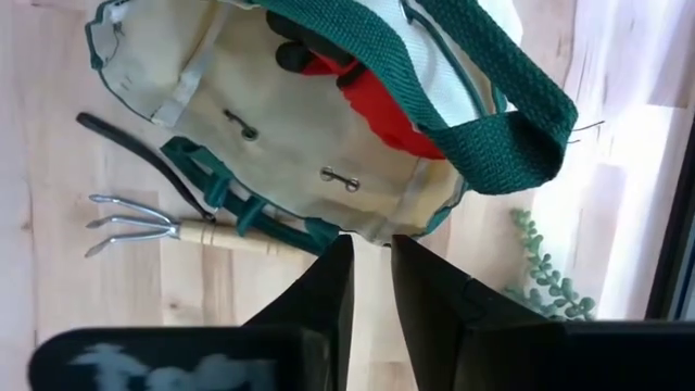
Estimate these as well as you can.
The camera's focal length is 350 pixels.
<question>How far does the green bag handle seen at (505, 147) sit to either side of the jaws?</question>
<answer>Maybe 1.2 in to the right.</answer>
